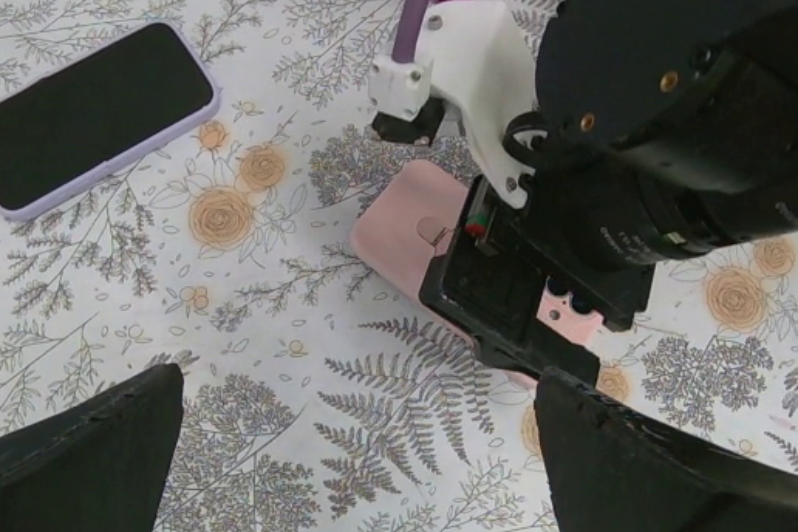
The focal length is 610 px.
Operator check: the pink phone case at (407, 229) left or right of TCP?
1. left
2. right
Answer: 2
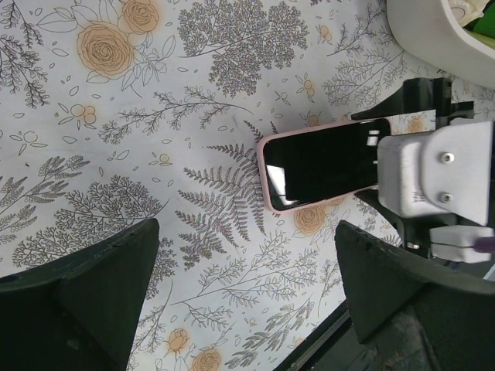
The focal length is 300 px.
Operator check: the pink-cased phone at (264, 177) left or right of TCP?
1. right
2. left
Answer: 1
